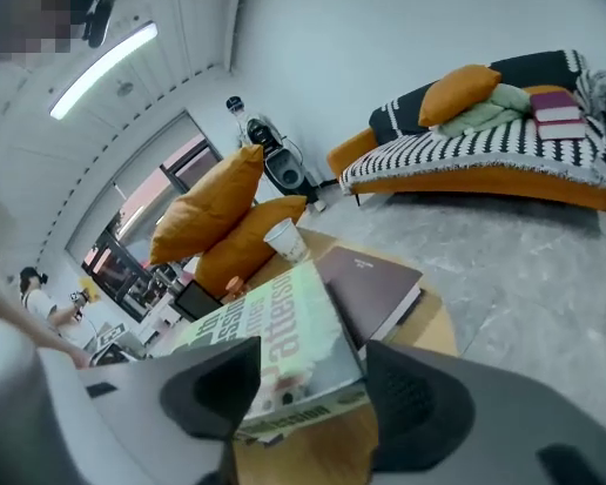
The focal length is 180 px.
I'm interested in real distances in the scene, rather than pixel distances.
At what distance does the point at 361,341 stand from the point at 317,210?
224.1 cm

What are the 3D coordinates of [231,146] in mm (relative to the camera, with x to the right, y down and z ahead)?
(-1216, -1653, 2774)

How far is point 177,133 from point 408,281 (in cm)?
393.0

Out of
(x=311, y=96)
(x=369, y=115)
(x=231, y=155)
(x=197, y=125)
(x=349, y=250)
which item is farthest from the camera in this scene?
(x=197, y=125)

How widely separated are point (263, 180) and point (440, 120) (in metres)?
2.863

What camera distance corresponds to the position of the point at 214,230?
0.435 meters

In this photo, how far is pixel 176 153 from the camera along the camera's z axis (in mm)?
2668

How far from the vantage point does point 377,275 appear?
7.28 inches

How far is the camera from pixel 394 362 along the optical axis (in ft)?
0.183

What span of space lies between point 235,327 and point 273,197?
3.227 meters

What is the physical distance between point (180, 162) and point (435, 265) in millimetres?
3798

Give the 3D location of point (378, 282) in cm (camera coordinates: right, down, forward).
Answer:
(8.1, 4.2, 17.5)

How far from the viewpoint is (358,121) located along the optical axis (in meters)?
1.603

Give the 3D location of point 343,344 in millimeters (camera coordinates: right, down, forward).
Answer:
(24, 62, 96)

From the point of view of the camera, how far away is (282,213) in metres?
0.499

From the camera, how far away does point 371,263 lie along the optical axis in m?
0.206

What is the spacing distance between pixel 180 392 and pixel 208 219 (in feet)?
1.446

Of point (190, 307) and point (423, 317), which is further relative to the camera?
point (190, 307)

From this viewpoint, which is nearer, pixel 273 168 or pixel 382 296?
pixel 382 296

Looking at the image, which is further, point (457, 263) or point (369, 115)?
point (369, 115)

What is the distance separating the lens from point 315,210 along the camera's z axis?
93.89 inches

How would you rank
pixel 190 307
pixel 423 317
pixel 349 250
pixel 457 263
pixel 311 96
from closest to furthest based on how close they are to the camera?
pixel 423 317 < pixel 349 250 < pixel 190 307 < pixel 457 263 < pixel 311 96

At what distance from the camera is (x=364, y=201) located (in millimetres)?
1651
